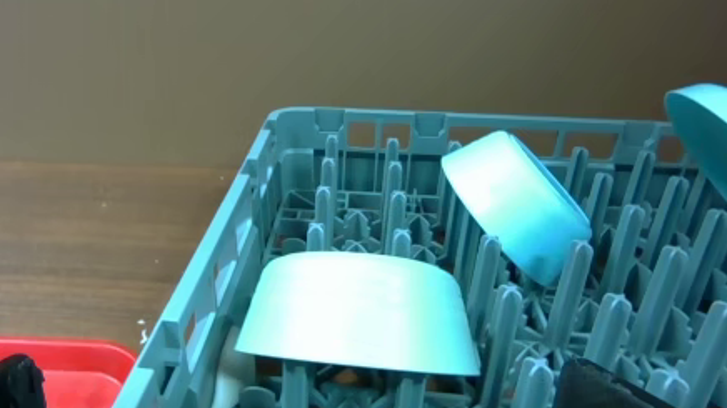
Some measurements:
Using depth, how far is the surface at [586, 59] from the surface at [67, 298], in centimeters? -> 55.4 centimeters.
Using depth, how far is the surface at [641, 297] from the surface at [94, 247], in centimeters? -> 44.1 centimeters.
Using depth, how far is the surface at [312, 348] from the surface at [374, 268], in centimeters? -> 4.4 centimeters.
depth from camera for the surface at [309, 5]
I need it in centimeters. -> 55.6 centimeters.
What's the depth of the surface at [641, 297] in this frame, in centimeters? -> 41.6 centimeters.
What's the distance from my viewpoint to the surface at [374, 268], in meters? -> 0.239 meters.
